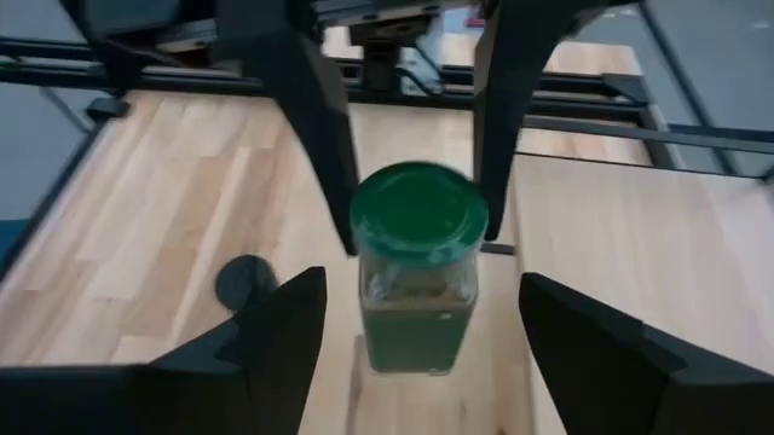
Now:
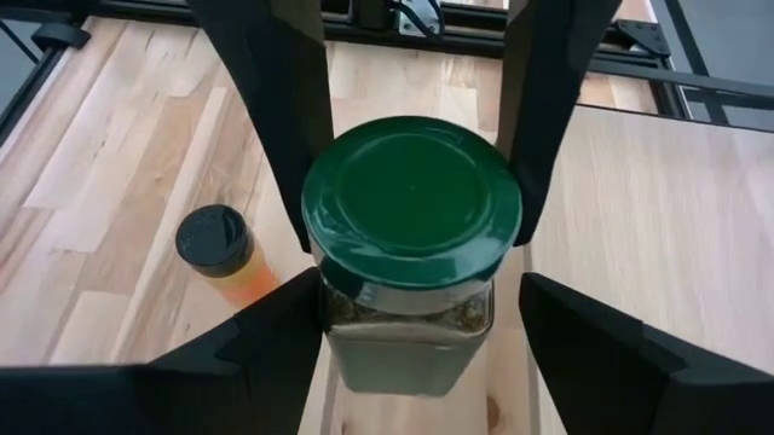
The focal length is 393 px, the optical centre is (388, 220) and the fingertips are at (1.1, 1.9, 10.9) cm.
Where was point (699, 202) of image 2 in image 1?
[674, 239]
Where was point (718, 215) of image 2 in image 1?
[692, 250]
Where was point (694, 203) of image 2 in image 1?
[670, 240]
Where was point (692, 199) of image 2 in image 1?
[666, 235]
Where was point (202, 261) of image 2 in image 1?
[236, 305]
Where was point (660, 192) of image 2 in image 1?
[639, 232]
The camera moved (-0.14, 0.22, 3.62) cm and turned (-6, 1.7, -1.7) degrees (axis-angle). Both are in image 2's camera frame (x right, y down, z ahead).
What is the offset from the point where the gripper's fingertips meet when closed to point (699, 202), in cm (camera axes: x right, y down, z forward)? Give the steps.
Same point in image 1: (674, 239)
Lens distortion: small
Without the rotation = (674, 239) rotated by (6, -1.7, 1.7) degrees = (656, 206)
Parallax in x = 656 − 699 = -43 px
Pixels from centre = 656 − 388 = 268 px
Depth = (focal length × move right − pixels from centre × move ahead) / parallax = (393 × (-0.14) − 268 × 3.62) / (-43) = (-55.02 − 970.16) / (-43) = -1025.18 / (-43) = 23.8 cm
Right of the camera ≈ 19.1 cm
Down from the camera ≈ -1.1 cm
From the fingertips = (right, down, depth) − fingertips = (19.1, -1.1, 23.8) − (1.1, 1.9, 10.9) = (18.0, -3.0, 12.9) cm
Would closing now pinch that exact spot? no
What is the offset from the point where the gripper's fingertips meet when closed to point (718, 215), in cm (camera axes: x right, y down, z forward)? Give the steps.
Same point in image 1: (692, 250)
Lens distortion: small
Without the rotation = (692, 250) rotated by (6, -1.7, 1.7) degrees = (672, 217)
Parallax in x = 672 − 718 = -46 px
Pixels from centre = 672 − 388 = 284 px
Depth = (focal length × move right − pixels from centre × move ahead) / parallax = (393 × (-0.14) − 284 × 3.62) / (-46) = (-55.02 − 1028.08) / (-46) = -1083.1 / (-46) = 23.5 cm
Right of the camera ≈ 20.0 cm
Down from the camera ≈ -0.3 cm
From the fingertips = (right, down, depth) − fingertips = (20.0, -0.3, 23.5) − (1.1, 1.9, 10.9) = (18.9, -2.2, 12.6) cm
Would closing now pinch that exact spot? no
